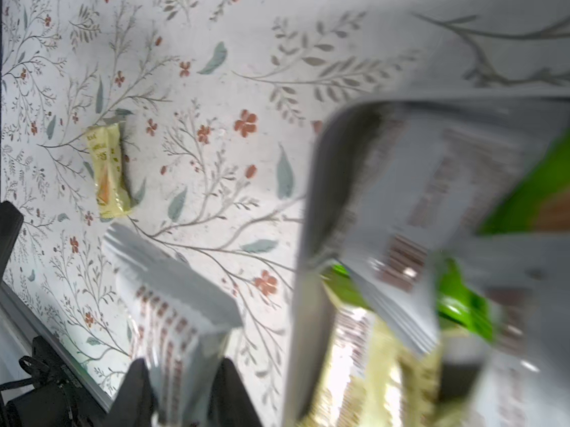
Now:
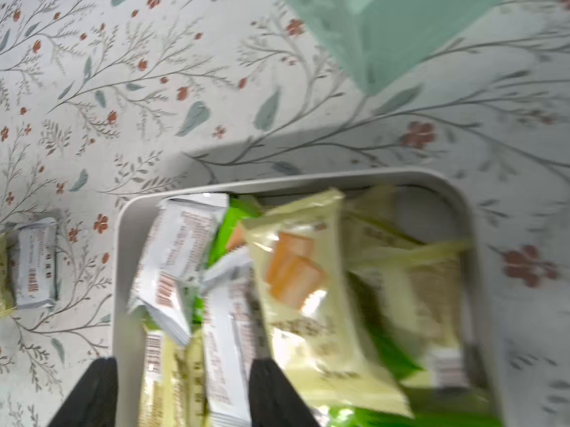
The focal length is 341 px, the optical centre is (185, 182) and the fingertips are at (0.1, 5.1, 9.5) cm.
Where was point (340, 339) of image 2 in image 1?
out of view
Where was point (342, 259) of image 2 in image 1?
out of view
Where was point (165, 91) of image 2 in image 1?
out of view
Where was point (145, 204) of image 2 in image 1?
[361, 109]
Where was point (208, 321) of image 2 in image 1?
[511, 350]
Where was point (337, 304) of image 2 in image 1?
out of view
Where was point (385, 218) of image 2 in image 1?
out of view
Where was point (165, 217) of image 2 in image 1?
[401, 135]
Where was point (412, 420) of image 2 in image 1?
out of view
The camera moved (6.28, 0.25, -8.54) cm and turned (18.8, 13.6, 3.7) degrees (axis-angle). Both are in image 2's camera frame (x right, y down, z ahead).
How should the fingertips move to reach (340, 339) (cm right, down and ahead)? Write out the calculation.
Same point in image 1: out of view, so can't triangulate
Estimated depth: about 14.1 cm
Right of the camera: about 6.4 cm
Down from the camera: about 6.1 cm
From the fingertips = (right, down, depth) - fingertips = (6.4, 6.1, 14.1) - (0.1, 5.1, 9.5) = (6.3, 1.0, 4.6) cm
Would closing now pinch that exact spot? no
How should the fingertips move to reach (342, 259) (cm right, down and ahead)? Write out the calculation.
Same point in image 1: out of view, so can't triangulate
Estimated depth: about 14.5 cm
Right of the camera: about 6.7 cm
Down from the camera: about 3.1 cm
From the fingertips = (right, down, depth) - fingertips = (6.7, 3.1, 14.5) - (0.1, 5.1, 9.5) = (6.6, -2.0, 5.0) cm
Would closing now pinch that exact spot? no
